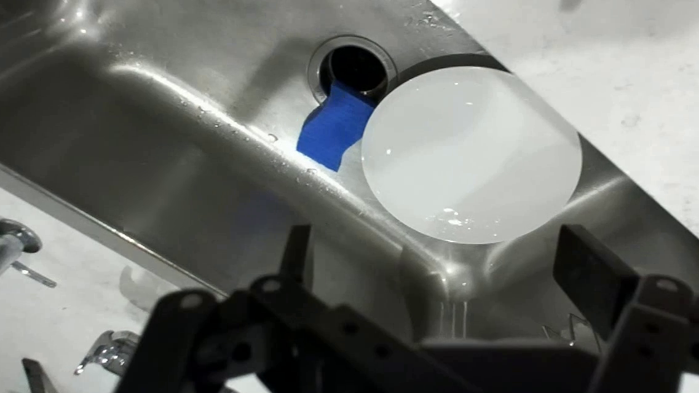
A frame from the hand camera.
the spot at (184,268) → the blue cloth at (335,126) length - 257 mm.
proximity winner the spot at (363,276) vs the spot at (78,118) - The spot at (78,118).
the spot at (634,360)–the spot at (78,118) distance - 604 mm.
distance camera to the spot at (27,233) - 499 mm.
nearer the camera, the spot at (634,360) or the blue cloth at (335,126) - The spot at (634,360).
